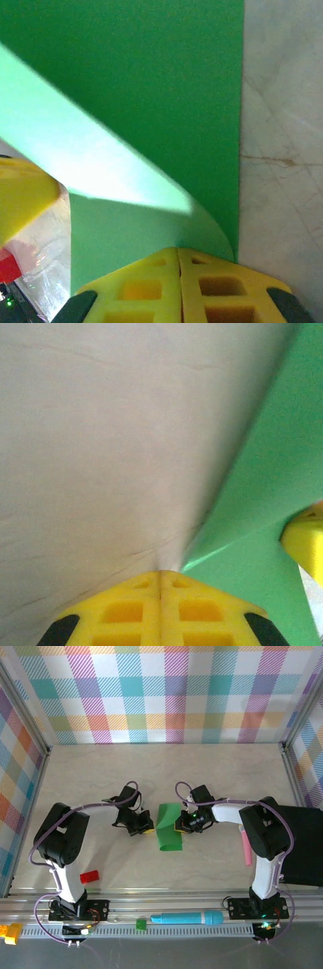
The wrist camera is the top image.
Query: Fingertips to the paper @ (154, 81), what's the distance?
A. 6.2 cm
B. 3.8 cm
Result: A.
